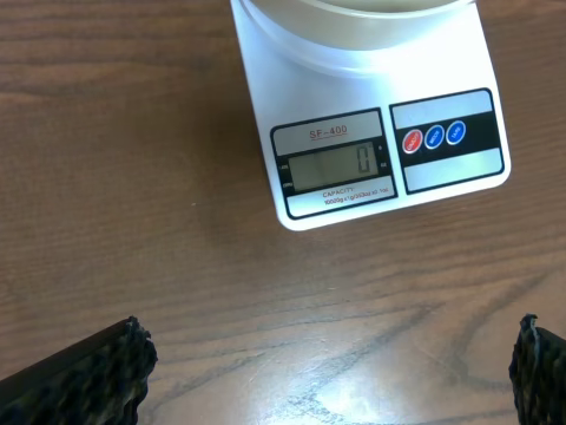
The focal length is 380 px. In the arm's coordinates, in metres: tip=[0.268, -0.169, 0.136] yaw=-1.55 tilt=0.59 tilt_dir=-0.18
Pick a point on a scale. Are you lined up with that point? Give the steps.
Scale: at (381, 125)
Where the gripper would land: (302, 294)
Gap right in the image ≈ 0.044 m
Gap up in the image ≈ 0.102 m
Image right, in the arm's axes = (cos(yaw), sin(yaw)) = (cos(-1.55), sin(-1.55)) = (0.021, -1.000)
Image up, in the arm's axes = (-sin(yaw), cos(yaw)) = (1.000, 0.021)
Move = gap right * image right + gap up * image up = 0.044 * (0.021, -1.000) + 0.102 * (1.000, 0.021) = (0.103, -0.042) m
New position = tip + move = (0.268, -0.169) + (0.103, -0.042) = (0.371, -0.211) m
Distance to move = sqrt(0.103^2 + (-0.042)^2) = 0.111 m
Lined up (within 0.02 m)? 0.111 >= 0.02, so no
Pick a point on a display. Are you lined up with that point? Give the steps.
Display: at (328, 167)
Where the gripper would land: (302, 294)
Gap right in the image ≈ 0.013 m
Gap up in the image ≈ 0.076 m
Image right, in the arm's axes = (cos(yaw), sin(yaw)) = (cos(-1.55), sin(-1.55)) = (0.021, -1.000)
Image up, in the arm's axes = (-sin(yaw), cos(yaw)) = (1.000, 0.021)
Move = gap right * image right + gap up * image up = 0.013 * (0.021, -1.000) + 0.076 * (1.000, 0.021) = (0.076, -0.011) m
New position = tip + move = (0.268, -0.169) + (0.076, -0.011) = (0.344, -0.180) m
Distance to move = sqrt(0.076^2 + (-0.011)^2) = 0.077 m
Lined up (within 0.02 m)? 0.077 >= 0.02, so no
